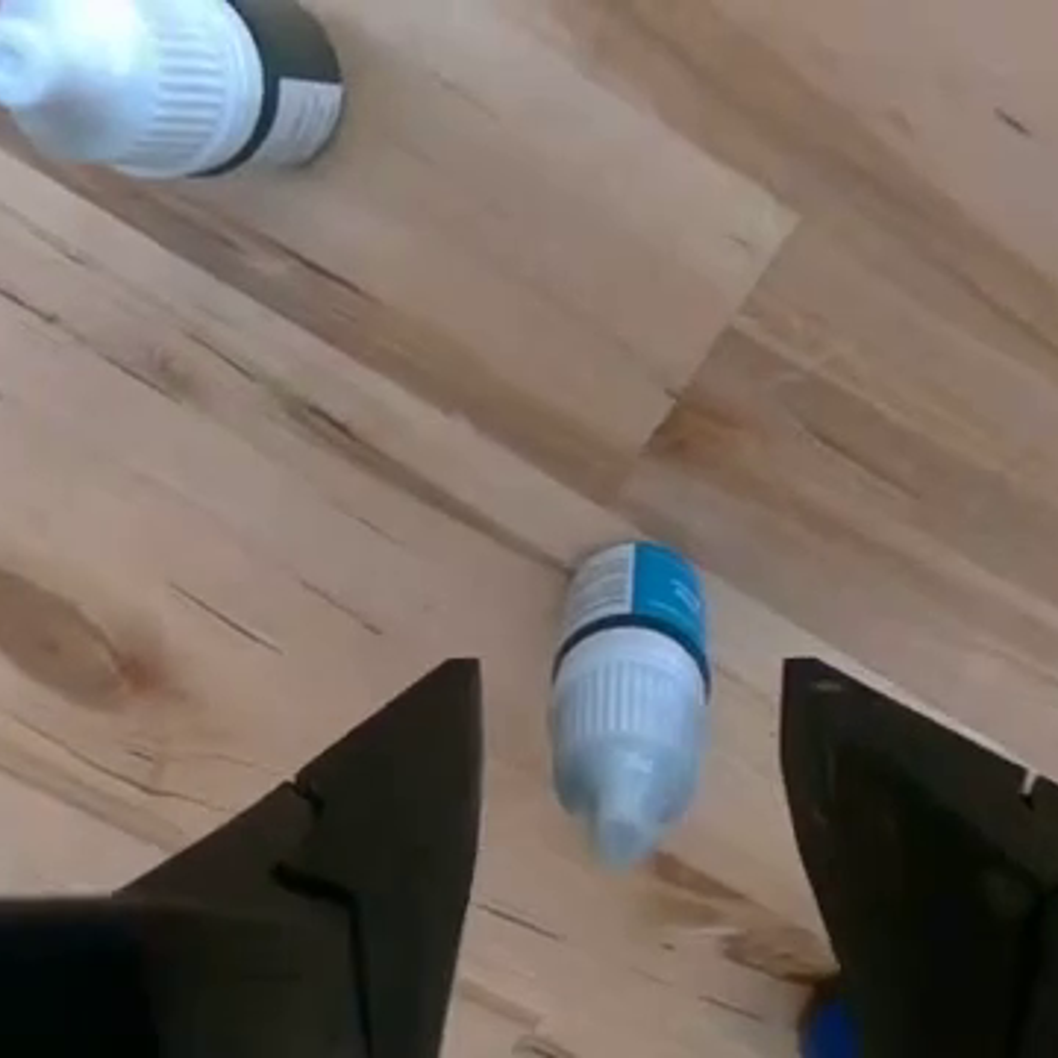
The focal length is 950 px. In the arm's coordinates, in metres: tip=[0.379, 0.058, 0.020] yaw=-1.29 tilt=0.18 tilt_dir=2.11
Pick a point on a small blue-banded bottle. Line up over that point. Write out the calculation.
Small blue-banded bottle: pixel (624, 662)
Going straight down, the gripper lands at: (641, 697)
Error right in the picture ~ -0.002 m
Error up in the picture ~ 0.007 m
Picture right, in the arm's axes = (cos(yaw), sin(yaw)) = (cos(-1.29), sin(-1.29)) = (0.277, -0.961)
Picture up, in the arm's axes = (-sin(yaw), cos(yaw)) = (0.961, 0.277)
Move = error right * picture right + error up * picture up = -0.002 * (0.277, -0.961) + 0.007 * (0.961, 0.277) = (0.006, 0.004) m
New position = tip + move = (0.379, 0.058) + (0.006, 0.004) = (0.385, 0.062) m
Distance to move = sqrt(0.006**2 + 0.004**2) = 0.007 m
Lined up to begin with (within 0.02 m)? 0.007 < 0.02, so yes
